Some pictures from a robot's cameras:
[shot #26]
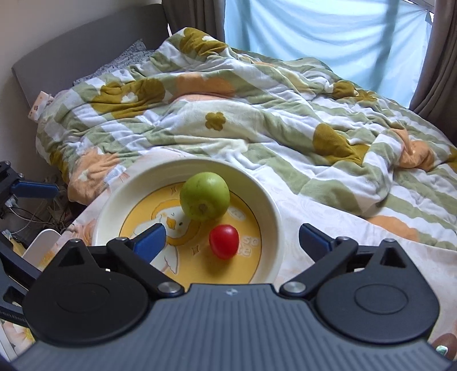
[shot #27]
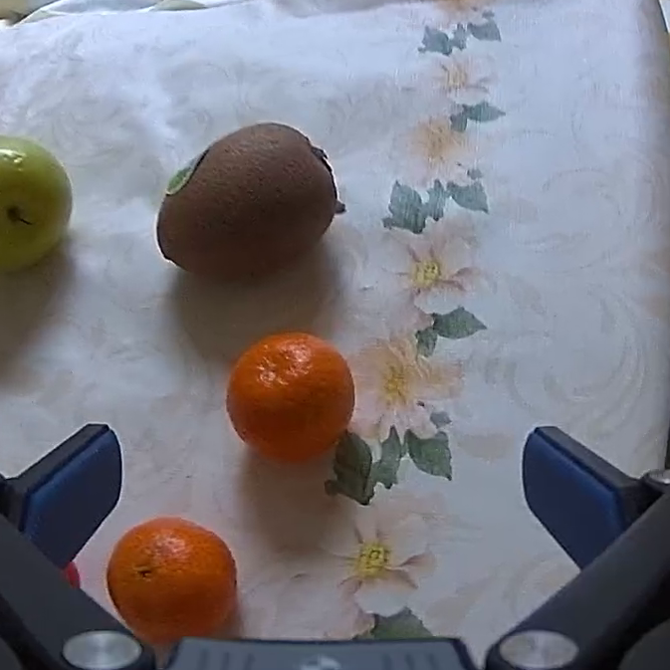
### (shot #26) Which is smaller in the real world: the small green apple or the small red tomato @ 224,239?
small red tomato

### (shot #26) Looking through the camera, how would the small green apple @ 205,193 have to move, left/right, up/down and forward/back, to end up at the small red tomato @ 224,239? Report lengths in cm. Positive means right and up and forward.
1.8, -4.1, -1.1

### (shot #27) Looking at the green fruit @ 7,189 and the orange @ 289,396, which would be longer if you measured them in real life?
green fruit

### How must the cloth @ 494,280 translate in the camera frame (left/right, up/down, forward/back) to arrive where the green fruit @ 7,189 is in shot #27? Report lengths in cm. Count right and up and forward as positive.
-16.9, 3.2, 1.8

